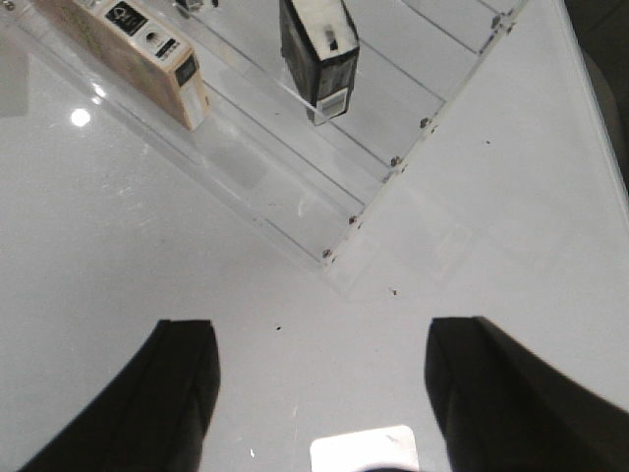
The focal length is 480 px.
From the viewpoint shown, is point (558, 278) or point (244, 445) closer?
point (244, 445)

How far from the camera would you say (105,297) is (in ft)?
1.107

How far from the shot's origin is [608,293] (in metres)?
0.371

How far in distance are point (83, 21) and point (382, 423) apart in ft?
1.080

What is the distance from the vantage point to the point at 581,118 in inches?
15.98

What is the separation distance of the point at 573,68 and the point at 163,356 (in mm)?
437

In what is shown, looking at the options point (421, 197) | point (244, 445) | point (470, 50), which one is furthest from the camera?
point (470, 50)

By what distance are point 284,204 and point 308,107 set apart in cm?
10.8

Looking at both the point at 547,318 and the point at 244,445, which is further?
the point at 547,318

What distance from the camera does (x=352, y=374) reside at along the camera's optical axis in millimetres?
340

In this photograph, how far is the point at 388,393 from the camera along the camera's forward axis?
33.9 cm

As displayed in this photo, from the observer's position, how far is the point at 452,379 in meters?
0.094

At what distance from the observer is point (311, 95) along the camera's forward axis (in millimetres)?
259

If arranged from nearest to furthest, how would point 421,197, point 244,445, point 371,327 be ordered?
point 244,445
point 371,327
point 421,197

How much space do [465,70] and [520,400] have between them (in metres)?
0.371

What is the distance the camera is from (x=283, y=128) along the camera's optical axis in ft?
1.239

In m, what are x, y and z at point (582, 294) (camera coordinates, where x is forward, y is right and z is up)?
(0.369, 0.205, -0.053)

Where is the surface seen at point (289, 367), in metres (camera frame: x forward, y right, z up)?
(0.337, -0.015, -0.099)

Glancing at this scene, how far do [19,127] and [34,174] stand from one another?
0.039 meters

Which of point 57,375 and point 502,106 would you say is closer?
point 57,375

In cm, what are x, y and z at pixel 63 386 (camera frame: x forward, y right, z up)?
(32.2, -16.3, -10.7)

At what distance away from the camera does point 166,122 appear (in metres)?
0.369

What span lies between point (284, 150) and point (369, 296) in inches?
5.03
